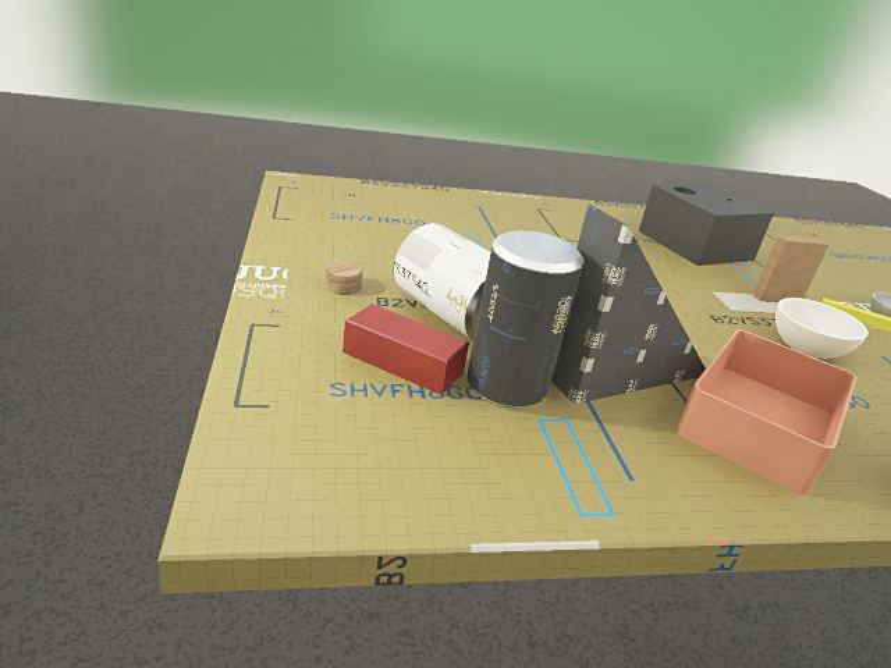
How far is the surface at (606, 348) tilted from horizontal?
90 degrees
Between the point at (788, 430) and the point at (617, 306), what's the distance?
14.3 cm
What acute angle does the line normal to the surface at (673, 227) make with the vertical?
90 degrees
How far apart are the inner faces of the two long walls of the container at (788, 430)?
9.4 cm
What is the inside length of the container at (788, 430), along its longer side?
13.0 cm
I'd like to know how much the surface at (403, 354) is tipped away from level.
90 degrees
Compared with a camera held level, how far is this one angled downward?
30 degrees
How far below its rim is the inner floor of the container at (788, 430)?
4.1 cm
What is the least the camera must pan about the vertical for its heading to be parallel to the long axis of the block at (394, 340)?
67 degrees
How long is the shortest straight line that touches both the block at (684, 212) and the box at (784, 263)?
8.1 cm
